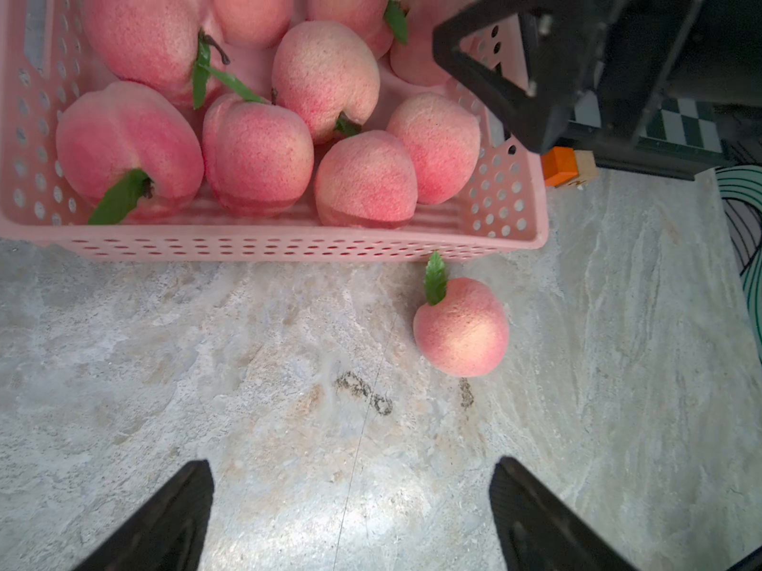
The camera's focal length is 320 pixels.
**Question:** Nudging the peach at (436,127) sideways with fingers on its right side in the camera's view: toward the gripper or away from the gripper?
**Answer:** toward the gripper

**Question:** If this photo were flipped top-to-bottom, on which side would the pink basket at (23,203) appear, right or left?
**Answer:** left

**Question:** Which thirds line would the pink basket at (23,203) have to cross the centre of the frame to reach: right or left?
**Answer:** right

